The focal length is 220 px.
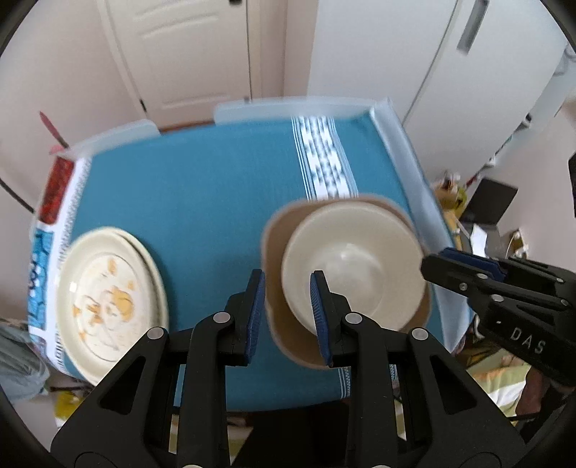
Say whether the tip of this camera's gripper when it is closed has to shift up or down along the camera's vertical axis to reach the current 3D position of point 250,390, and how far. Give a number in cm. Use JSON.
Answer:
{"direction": "down", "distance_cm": 12.2}

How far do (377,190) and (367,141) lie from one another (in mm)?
94

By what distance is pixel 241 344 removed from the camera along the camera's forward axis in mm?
61

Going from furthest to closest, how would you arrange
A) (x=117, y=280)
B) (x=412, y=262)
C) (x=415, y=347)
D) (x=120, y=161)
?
(x=120, y=161), (x=117, y=280), (x=412, y=262), (x=415, y=347)

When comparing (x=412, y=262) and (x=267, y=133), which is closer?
(x=412, y=262)

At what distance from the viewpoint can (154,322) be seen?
158mm

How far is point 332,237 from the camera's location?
6.19 inches

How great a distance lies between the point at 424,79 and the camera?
1.399 ft

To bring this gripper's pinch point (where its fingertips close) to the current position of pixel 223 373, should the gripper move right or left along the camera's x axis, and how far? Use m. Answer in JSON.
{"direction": "left", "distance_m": 0.019}

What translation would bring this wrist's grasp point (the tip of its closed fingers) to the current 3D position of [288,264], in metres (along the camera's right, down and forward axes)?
(-0.001, -0.011, 0.006)

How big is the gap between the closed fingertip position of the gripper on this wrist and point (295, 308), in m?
0.018

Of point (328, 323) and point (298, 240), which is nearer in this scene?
point (328, 323)

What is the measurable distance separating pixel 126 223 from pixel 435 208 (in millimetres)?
385

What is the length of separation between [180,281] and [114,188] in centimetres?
18.9

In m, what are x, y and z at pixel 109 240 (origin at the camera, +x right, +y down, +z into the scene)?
(-0.199, 0.017, 0.185)

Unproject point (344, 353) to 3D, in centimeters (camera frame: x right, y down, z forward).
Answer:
(1.7, 3.9, 5.8)

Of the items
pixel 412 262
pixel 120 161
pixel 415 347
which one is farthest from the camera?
pixel 120 161

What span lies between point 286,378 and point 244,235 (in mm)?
152

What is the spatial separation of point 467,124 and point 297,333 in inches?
34.15

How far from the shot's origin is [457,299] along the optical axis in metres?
0.190

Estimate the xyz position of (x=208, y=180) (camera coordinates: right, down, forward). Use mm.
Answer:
(-100, -56, 257)

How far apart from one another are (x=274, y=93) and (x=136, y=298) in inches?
44.78

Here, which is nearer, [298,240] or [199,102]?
[298,240]

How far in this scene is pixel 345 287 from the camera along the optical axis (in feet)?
0.487

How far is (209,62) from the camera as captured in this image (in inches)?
30.39

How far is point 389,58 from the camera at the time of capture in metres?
0.385

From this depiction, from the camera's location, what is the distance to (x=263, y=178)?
264 mm
